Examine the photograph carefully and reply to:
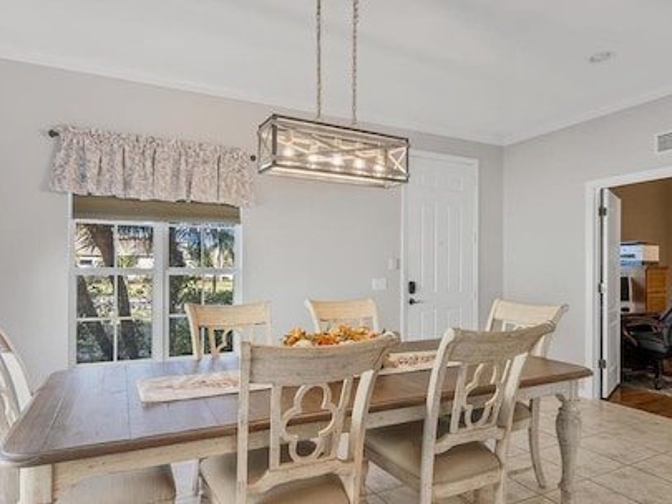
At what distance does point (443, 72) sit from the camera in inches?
137

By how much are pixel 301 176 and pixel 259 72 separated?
161 cm

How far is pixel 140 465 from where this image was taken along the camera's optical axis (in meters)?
1.29

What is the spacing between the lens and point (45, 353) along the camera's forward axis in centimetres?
309

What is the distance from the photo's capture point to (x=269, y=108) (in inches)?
153

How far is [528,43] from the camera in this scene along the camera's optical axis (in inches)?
121

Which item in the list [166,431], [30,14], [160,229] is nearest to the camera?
[166,431]

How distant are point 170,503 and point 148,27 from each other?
2680mm

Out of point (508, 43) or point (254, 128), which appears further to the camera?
point (254, 128)

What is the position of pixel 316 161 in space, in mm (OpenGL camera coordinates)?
(-96, 426, -2136)

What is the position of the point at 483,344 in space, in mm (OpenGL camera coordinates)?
(536, -337, -1607)

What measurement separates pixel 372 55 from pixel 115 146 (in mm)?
1956

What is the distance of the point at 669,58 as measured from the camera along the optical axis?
10.8ft

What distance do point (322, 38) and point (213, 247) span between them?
71.2 inches

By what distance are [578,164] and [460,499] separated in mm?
3468

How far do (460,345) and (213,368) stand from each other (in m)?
1.20

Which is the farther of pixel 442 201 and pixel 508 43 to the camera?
pixel 442 201

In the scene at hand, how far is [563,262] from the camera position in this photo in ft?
14.7

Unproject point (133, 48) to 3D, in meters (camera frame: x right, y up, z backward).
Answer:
(-1.38, 1.37, -3.07)

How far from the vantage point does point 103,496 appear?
4.81ft

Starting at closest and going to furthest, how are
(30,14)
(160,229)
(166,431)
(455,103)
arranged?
(166,431) < (30,14) < (160,229) < (455,103)

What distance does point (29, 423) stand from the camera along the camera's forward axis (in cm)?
137
